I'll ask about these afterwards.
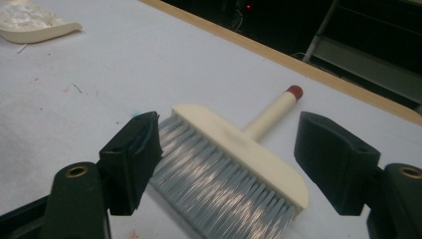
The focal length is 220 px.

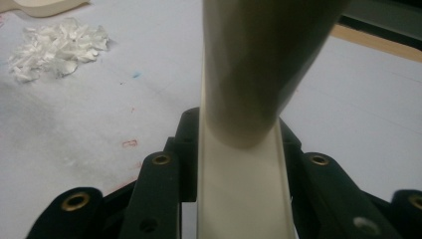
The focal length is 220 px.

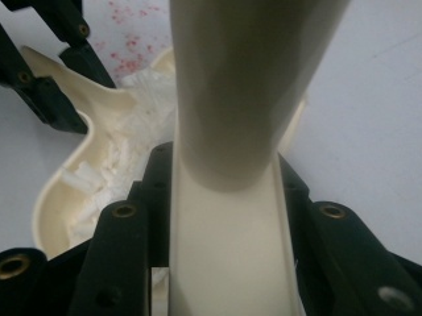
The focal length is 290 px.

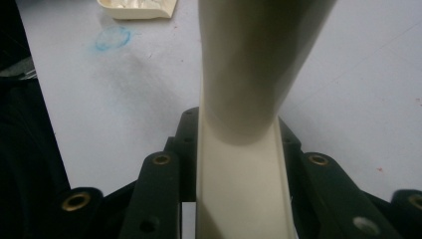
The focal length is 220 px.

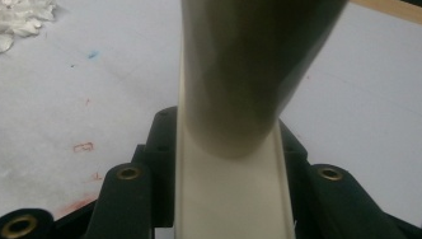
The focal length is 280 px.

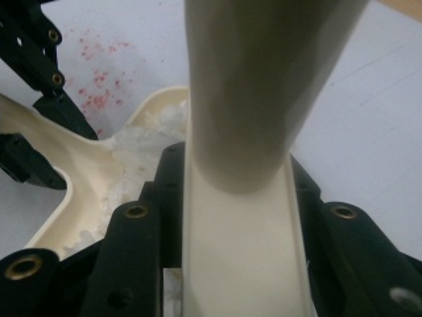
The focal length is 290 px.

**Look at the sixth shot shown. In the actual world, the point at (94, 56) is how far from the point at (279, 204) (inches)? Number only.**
9.9

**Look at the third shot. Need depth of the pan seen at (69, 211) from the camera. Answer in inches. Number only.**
5.6

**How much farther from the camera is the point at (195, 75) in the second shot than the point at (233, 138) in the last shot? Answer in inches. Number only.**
8.7

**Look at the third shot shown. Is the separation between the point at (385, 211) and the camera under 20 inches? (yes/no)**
yes

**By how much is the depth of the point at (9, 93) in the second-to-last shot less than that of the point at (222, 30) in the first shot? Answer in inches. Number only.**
10.2

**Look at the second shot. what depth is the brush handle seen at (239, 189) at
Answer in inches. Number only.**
2.7

